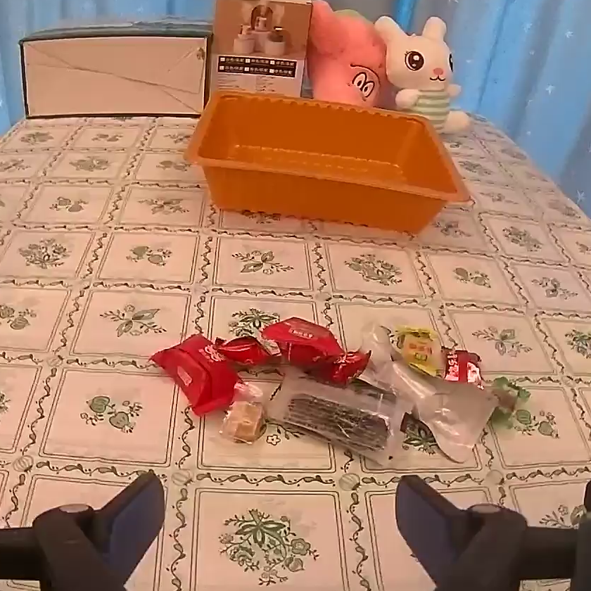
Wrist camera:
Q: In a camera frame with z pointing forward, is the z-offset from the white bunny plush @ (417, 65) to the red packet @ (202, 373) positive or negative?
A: negative
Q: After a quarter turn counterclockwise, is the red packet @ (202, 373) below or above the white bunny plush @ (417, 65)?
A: below
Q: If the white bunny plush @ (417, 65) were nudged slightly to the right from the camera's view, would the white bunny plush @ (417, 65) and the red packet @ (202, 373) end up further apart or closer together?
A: further apart
